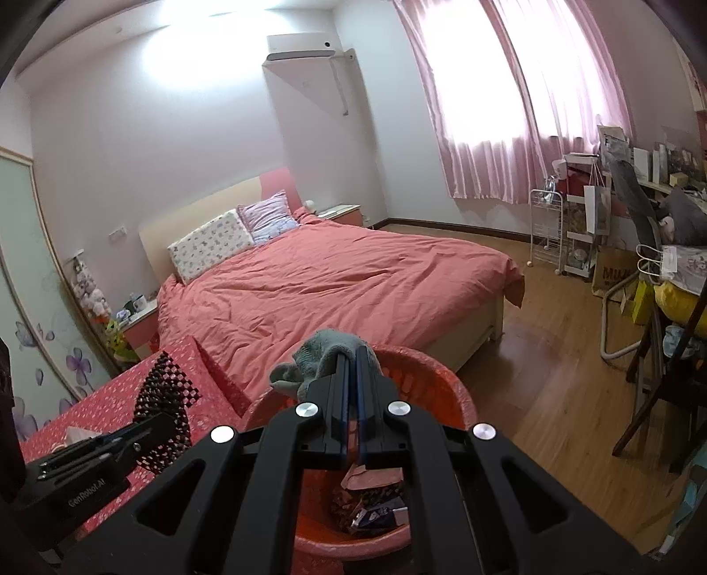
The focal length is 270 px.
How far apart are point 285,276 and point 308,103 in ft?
6.743

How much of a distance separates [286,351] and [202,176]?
1971mm

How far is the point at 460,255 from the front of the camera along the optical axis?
1.054 meters

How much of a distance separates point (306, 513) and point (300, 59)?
3330 millimetres

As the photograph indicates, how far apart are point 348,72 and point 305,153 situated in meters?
1.234

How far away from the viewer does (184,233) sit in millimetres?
1903

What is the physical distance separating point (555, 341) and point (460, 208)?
5.571ft

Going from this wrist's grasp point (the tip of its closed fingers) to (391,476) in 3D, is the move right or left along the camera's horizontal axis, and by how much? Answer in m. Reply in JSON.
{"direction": "right", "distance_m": 0.062}

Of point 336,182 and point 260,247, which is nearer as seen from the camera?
point 260,247

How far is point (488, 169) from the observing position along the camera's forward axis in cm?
188.9

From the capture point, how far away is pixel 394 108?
7.737 feet

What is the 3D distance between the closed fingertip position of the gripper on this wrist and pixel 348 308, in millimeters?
797

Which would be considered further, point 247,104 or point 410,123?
point 410,123

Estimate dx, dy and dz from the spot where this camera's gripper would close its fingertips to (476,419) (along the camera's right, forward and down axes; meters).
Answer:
(0.119, 0.097, 0.092)

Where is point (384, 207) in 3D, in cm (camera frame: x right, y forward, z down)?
(37.8, 317.6, -97.7)

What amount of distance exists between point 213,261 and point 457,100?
2379mm

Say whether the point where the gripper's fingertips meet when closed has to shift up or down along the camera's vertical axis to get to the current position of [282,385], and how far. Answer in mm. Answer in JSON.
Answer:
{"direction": "down", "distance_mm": 21}

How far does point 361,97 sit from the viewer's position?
8.438 ft

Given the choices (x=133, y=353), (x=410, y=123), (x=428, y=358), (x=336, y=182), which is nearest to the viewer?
(x=428, y=358)

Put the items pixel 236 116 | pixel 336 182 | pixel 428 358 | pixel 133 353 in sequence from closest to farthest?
pixel 428 358 → pixel 133 353 → pixel 236 116 → pixel 336 182

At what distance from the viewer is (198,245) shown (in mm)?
1871

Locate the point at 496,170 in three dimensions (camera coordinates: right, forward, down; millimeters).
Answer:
(1156, 1847, -951)

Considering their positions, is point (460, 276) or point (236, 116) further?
point (236, 116)

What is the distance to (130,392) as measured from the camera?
37.5 cm

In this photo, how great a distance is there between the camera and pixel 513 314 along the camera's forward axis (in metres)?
1.327

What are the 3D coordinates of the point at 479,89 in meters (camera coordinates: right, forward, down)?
(0.991, 1.551, -1.567)

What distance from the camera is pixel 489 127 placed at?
169.4 centimetres
